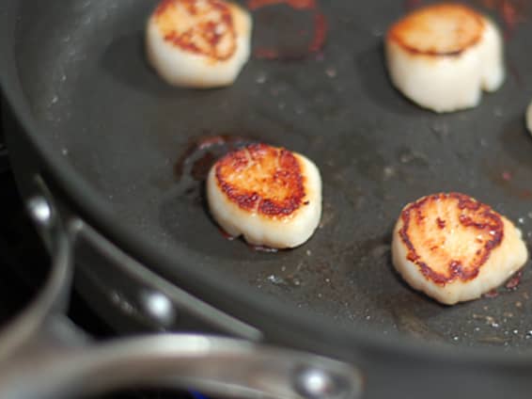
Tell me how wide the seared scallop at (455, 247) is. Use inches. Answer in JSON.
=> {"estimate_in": 1.7}
